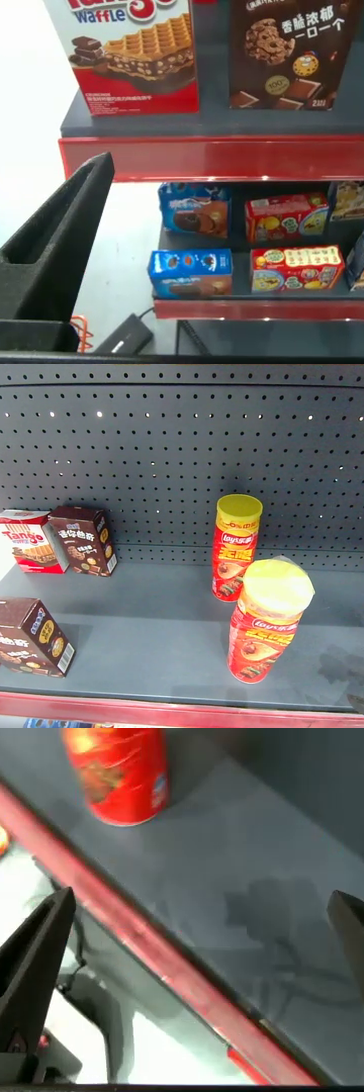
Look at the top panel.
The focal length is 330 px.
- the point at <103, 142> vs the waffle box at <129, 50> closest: The waffle box at <129, 50>
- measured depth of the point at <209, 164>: 29.3 cm
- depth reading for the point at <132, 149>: 30.2 cm
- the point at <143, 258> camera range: 132.1 cm
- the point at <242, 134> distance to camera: 28.4 cm
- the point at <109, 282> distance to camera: 127.2 cm
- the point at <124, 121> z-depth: 31.1 cm
